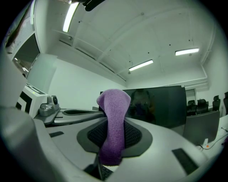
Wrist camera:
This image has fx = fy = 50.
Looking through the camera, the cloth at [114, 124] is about 3 inches away.
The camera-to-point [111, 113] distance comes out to 4 inches.
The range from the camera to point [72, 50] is 71 inches.
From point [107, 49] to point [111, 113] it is 107 inches.
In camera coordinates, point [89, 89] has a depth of 86 inches.
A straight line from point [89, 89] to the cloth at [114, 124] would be 93 inches long.
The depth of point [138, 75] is 141 inches.
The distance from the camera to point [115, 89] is 5 inches.
